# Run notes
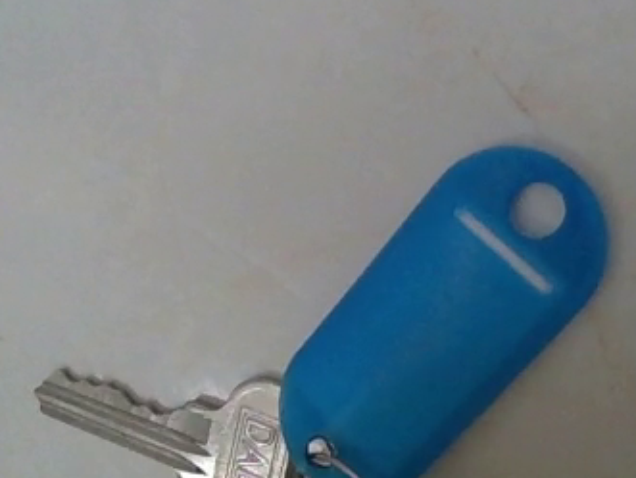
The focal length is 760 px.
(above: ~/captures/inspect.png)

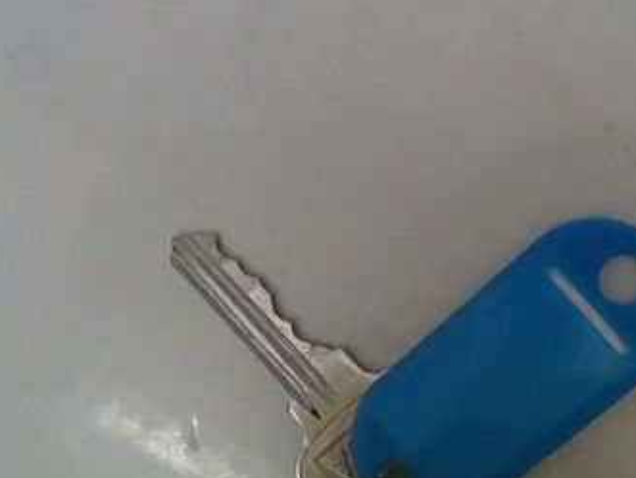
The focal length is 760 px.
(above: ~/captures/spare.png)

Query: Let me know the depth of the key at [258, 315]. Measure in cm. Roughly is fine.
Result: 11 cm.
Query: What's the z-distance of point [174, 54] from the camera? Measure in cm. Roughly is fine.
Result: 11 cm.
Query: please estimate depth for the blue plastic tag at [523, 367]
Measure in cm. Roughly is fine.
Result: 9 cm.
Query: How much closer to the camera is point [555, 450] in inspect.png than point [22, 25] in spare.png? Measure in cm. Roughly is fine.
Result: 3 cm.
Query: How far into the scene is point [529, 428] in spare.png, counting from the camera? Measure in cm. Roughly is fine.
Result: 9 cm.
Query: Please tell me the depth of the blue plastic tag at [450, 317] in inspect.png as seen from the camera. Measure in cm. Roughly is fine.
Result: 8 cm.
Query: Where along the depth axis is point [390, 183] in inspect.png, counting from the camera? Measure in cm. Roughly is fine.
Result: 9 cm.
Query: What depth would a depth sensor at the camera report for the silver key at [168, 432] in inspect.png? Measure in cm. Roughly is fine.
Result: 11 cm.
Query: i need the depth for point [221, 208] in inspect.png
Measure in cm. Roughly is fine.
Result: 10 cm.
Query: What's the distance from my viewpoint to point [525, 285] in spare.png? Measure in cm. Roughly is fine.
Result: 9 cm.
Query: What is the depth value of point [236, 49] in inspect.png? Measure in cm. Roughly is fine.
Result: 10 cm.
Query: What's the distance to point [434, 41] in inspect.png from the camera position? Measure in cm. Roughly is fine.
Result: 9 cm.
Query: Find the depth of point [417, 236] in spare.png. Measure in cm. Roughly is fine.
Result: 10 cm.
